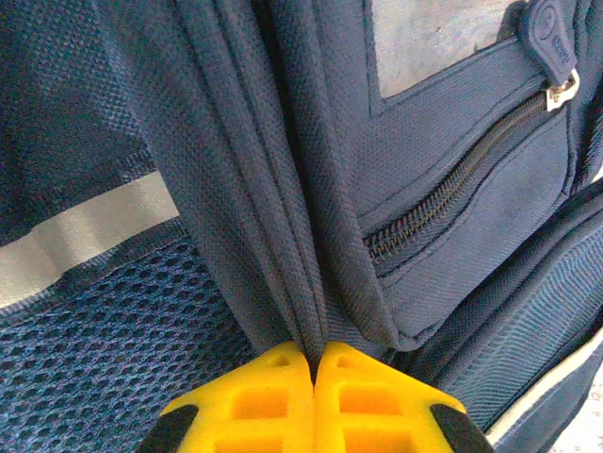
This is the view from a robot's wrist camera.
the spot at pixel (374, 377) depth estimate:
0.072 m
sensor-to-spot at pixel (134, 168) distance:
0.091 m
d_depth(the spot at pixel (84, 275), the spot at pixel (213, 43)):
0.027 m
estimated depth of the spot at pixel (290, 176):
0.078 m
spatial distance the spot at pixel (134, 168) to the spot at pixel (213, 43):
0.041 m
